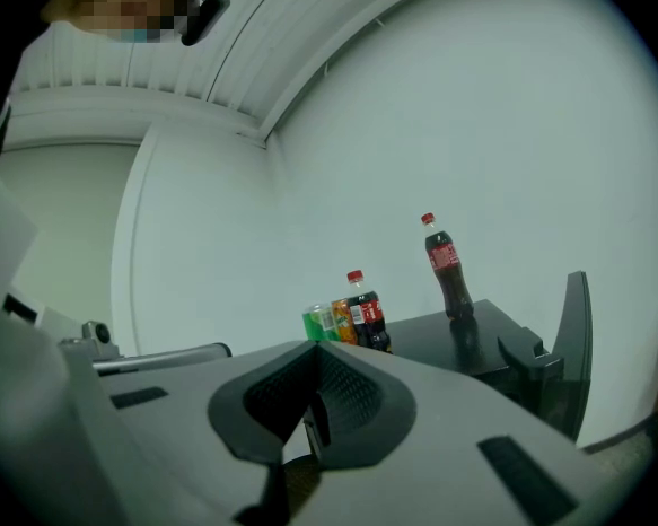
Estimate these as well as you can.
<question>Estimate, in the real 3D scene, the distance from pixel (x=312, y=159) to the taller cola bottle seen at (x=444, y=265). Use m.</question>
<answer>~1.089 m</answer>
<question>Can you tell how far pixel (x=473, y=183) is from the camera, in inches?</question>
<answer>~20.0 in</answer>
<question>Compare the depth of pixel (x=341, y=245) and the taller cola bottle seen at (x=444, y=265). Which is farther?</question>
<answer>Pixel (x=341, y=245)</answer>
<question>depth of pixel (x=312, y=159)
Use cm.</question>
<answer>~106.1 cm</answer>
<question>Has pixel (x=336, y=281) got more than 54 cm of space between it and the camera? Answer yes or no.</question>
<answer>Yes</answer>
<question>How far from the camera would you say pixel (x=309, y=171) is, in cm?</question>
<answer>~107.4 cm</answer>
